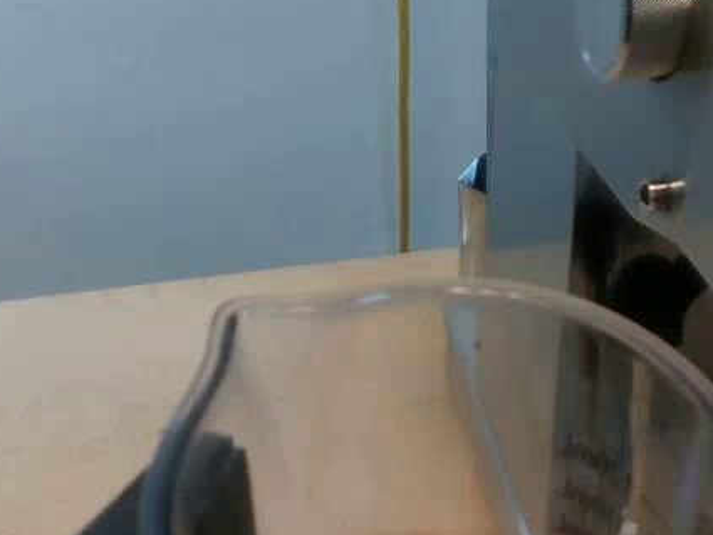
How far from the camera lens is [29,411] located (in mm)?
547

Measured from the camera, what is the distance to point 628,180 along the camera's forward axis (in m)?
0.264

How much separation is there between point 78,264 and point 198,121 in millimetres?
208

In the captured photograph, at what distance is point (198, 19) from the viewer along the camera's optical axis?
39.87 inches

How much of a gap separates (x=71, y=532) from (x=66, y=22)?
64.6cm

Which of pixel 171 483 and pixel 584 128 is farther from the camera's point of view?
pixel 584 128

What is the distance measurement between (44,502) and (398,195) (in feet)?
2.326

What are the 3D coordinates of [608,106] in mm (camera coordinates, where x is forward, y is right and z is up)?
(273, 68, 44)

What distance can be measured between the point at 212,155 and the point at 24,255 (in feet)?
0.743

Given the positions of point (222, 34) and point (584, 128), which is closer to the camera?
point (584, 128)

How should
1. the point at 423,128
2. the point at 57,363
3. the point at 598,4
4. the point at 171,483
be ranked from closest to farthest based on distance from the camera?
the point at 171,483, the point at 598,4, the point at 57,363, the point at 423,128

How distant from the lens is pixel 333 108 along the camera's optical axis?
1073 mm

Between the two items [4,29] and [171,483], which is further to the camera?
[4,29]

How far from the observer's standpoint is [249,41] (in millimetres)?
1030

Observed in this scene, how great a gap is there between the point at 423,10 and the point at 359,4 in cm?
6.6

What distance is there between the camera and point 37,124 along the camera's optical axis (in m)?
1.036

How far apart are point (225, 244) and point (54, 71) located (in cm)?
24.9

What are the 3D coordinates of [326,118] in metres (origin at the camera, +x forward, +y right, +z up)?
(1.077, -0.032, 0.157)

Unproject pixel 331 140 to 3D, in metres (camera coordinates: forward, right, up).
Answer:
(1.088, -0.027, 0.136)

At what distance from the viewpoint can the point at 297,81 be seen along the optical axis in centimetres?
105.5

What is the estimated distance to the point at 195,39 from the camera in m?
1.021

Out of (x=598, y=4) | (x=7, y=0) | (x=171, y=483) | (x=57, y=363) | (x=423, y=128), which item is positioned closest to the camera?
(x=171, y=483)

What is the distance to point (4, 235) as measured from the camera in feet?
3.571
